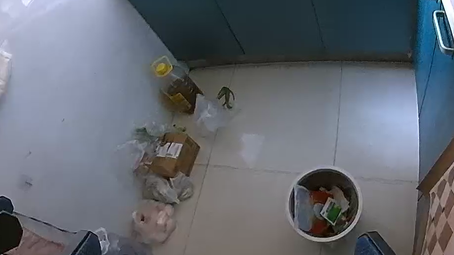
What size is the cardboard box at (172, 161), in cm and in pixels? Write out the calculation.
Physical span ≈ 22.5 cm
Endpoints: (166, 177), (185, 133)
Span in the image = sqrt((185 - 166)^2 + (177 - 133)^2) = 48 px
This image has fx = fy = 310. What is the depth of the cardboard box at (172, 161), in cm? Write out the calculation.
Distance = focal length * physical span / span in the image = 310 * 22.5 / 48 = 145.3 cm
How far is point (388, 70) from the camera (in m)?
1.28
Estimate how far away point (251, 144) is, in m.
1.43
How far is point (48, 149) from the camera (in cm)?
101.6
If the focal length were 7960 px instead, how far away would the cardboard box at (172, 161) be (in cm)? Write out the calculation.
Distance = focal length * physical span / span in the image = 7960 * 22.5 / 48 = 3731.2 cm
